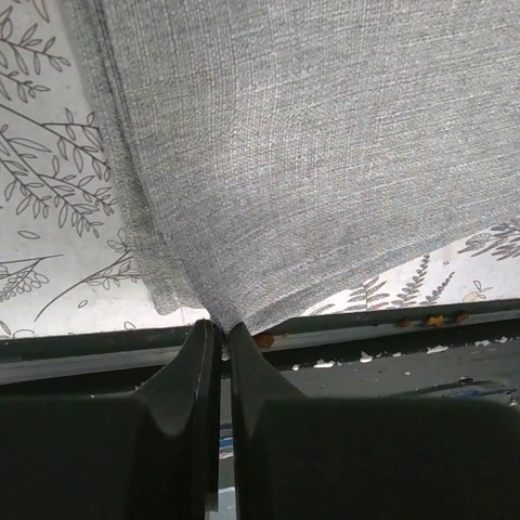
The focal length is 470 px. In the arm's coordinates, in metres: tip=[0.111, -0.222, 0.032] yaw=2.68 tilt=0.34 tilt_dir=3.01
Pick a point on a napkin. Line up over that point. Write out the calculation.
Napkin: at (375, 142)
Spot straight below the gripper: (205, 281)
Gap right in the image ≈ 0.057 m
Gap up in the image ≈ 0.044 m
Image right, in the arm's axes = (cos(yaw), sin(yaw)) = (cos(2.68), sin(2.68)) = (-0.895, 0.445)
Image up, in the arm's axes = (-sin(yaw), cos(yaw)) = (-0.445, -0.895)
Move = gap right × image right + gap up × image up = 0.057 × (-0.895, 0.445) + 0.044 × (-0.445, -0.895) = (-0.071, -0.014) m
Goal = tip + move = (0.111, -0.222) + (-0.071, -0.014) = (0.040, -0.236) m
Length of the move = √((-0.071)² + (-0.014)²) = 0.072 m
Lined up to begin with (within 0.02 m)? 0.072 ≥ 0.02, so no
